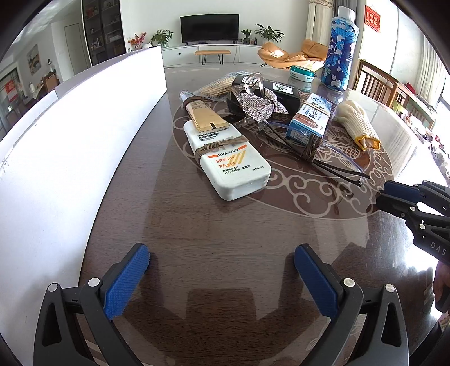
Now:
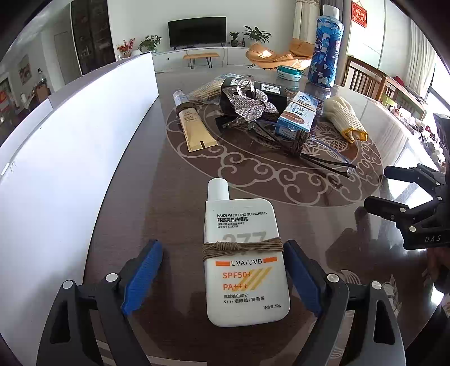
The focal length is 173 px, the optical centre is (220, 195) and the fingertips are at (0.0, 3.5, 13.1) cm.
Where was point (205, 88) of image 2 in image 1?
[215, 85]
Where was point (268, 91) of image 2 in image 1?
[281, 91]
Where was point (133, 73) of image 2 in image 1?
[141, 66]
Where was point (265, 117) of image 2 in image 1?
[275, 117]
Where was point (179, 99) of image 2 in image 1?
[185, 96]
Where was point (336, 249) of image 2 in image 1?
[343, 265]
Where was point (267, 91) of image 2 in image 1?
[279, 91]
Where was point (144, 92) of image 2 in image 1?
[151, 86]
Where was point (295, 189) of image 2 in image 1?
[305, 198]
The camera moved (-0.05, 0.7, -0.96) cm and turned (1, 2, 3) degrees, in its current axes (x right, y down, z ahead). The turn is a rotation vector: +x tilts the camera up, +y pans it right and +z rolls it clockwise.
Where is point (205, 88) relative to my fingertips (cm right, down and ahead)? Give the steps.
Match in image 1: (215, 85)
Lens distortion: too large to triangulate
Depth by eye: about 27.0 cm
Right of the camera: about -2.7 cm
Down from the camera: about -19.3 cm
From the fingertips = (right, down, depth) - fingertips = (-2.7, -19.3, 27.0) - (0.0, 3.5, 13.1) = (-2.7, -22.8, 13.9) cm
Between the fingers? no
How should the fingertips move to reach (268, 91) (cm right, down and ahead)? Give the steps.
Match in image 1: (281, 91)
Lens distortion: too large to triangulate
Depth by eye: about 21.9 cm
Right of the camera: about 7.2 cm
Down from the camera: about -15.5 cm
From the fingertips = (right, down, depth) - fingertips = (7.2, -15.5, 21.9) - (0.0, 3.5, 13.1) = (7.2, -19.0, 8.8) cm
Between the fingers? no
